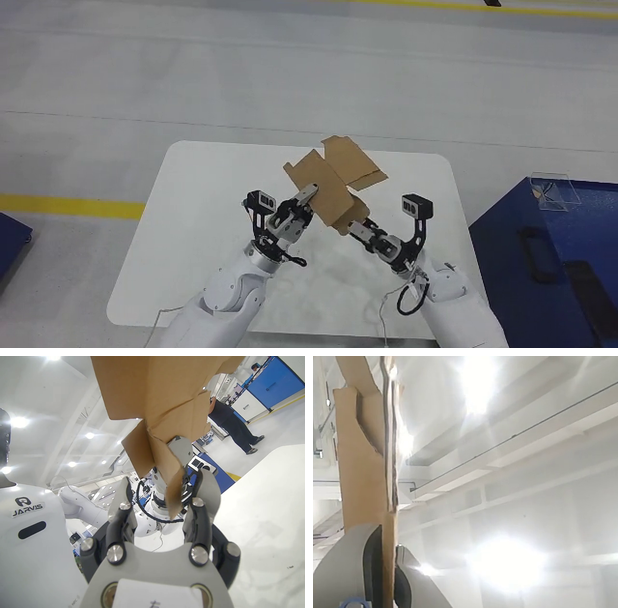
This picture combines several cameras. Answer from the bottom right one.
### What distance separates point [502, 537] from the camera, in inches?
189.4 inches

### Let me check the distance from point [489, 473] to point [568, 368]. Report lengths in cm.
167.2 centimetres

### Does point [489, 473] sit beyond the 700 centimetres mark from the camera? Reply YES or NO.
NO

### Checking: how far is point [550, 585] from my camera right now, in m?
4.110 metres

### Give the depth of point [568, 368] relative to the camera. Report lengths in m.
4.293 metres

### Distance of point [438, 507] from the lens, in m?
5.746 metres

